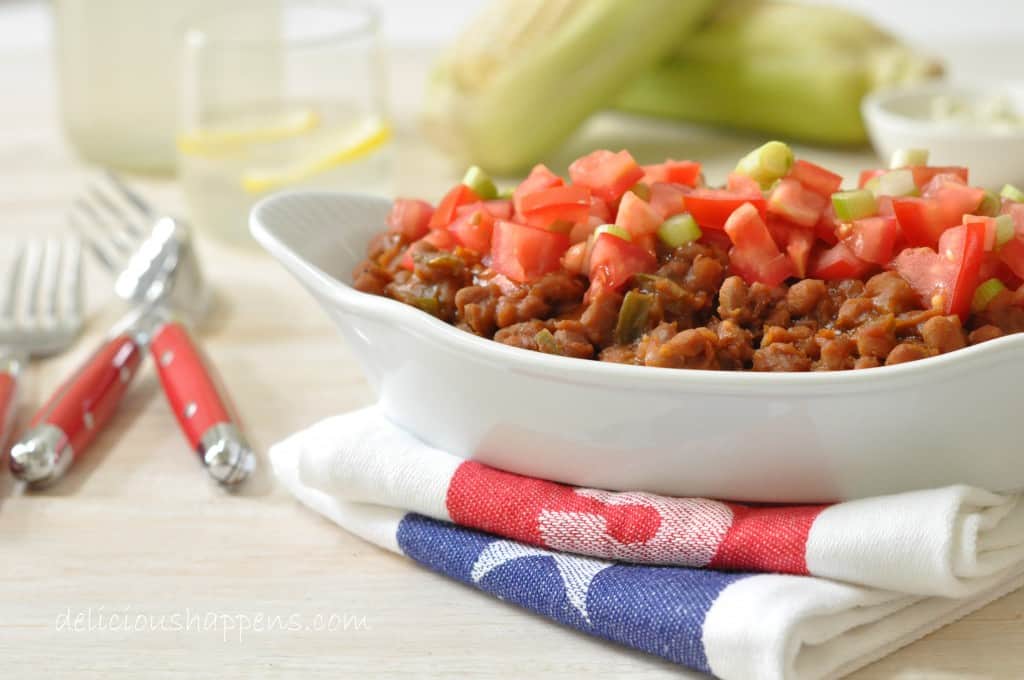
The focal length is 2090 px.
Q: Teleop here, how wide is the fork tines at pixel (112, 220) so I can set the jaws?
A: 0.028 meters.
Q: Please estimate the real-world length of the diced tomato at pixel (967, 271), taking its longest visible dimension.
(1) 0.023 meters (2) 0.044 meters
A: 1
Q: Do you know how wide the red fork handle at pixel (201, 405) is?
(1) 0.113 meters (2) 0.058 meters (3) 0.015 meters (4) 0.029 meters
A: 3
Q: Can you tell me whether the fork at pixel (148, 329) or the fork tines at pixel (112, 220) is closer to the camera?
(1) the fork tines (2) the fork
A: 2
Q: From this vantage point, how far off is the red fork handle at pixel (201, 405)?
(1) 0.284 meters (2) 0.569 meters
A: 2
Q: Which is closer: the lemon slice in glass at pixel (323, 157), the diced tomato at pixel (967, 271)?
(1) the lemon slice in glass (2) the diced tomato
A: 2
